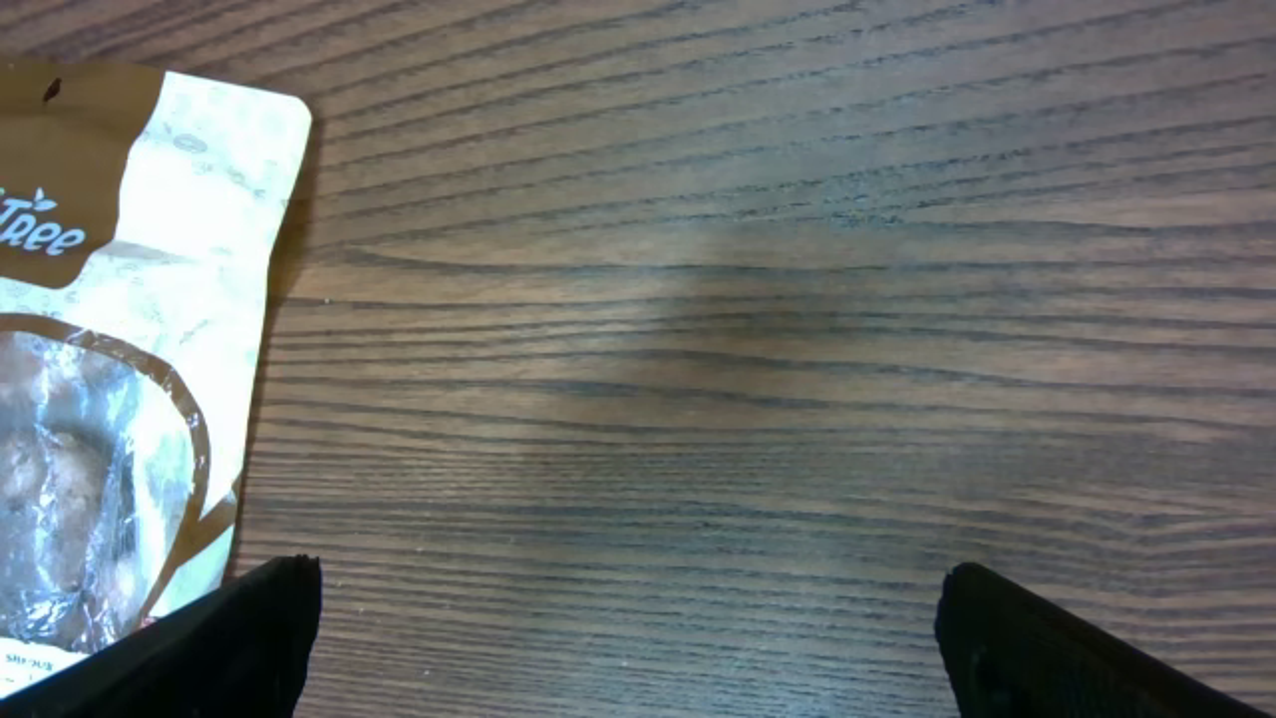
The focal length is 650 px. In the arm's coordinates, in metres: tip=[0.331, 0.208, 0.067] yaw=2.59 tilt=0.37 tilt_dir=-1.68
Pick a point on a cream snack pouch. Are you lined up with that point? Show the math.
Cream snack pouch: at (148, 152)
Spot straight below the gripper: (680, 463)
Gap right in the image ≈ -0.141 m
Gap up in the image ≈ 0.080 m
Image right, in the arm's axes = (cos(yaw), sin(yaw)) = (cos(2.59), sin(2.59)) = (-0.852, 0.524)
Image up, in the arm's axes = (-sin(yaw), cos(yaw)) = (-0.524, -0.852)
Move = gap right · image right + gap up · image up = -0.141 · (-0.852, 0.524) + 0.080 · (-0.524, -0.852) = (0.078, -0.142) m
Target = tip + move = (0.331, 0.208) + (0.078, -0.142) = (0.409, 0.066) m
Length of the move = √(0.078² + (-0.142)²) = 0.162 m
Lined up (within 0.02 m)? 0.162 ≥ 0.02, so no
